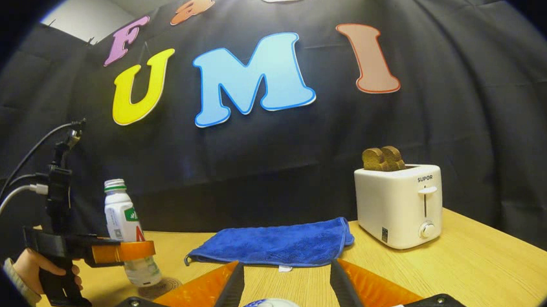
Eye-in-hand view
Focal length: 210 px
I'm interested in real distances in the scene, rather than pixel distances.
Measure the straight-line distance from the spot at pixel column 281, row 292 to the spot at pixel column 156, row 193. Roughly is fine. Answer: Roughly 23 in.
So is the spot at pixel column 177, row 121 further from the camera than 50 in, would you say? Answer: No
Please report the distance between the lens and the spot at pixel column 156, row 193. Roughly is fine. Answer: About 25 in.
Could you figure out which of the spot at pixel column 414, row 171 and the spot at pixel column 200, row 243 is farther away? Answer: The spot at pixel column 200, row 243, it's more distant.
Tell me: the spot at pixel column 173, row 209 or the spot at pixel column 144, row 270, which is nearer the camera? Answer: The spot at pixel column 144, row 270 is in front.
